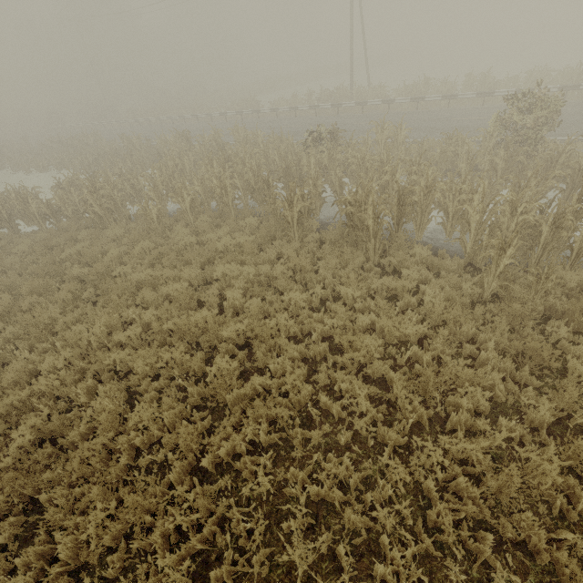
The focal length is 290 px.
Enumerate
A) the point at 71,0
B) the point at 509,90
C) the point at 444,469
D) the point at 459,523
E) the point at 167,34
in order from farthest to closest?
the point at 167,34
the point at 71,0
the point at 509,90
the point at 444,469
the point at 459,523

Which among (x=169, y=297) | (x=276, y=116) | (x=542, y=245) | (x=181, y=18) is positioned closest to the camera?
(x=542, y=245)

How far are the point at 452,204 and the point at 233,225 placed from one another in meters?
6.80

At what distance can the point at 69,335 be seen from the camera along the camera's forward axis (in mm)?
6730

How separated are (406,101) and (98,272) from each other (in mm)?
22050

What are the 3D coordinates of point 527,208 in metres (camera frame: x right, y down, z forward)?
(5.25, -1.85, 6.47)

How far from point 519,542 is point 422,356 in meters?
2.63

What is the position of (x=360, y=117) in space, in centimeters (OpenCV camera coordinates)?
(488, -1231, 2067)

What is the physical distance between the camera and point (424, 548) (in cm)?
345

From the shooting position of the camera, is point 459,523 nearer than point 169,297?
Yes

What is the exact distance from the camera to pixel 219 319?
6379 mm

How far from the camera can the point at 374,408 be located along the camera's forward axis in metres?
4.65

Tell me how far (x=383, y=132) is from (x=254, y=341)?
1137 centimetres

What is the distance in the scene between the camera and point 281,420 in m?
4.75

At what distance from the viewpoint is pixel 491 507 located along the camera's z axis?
12.2 ft

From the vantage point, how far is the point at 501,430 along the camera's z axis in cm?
442

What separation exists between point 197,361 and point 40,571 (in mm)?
3373

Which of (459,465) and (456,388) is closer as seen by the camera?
(459,465)

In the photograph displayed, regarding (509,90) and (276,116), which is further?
(276,116)
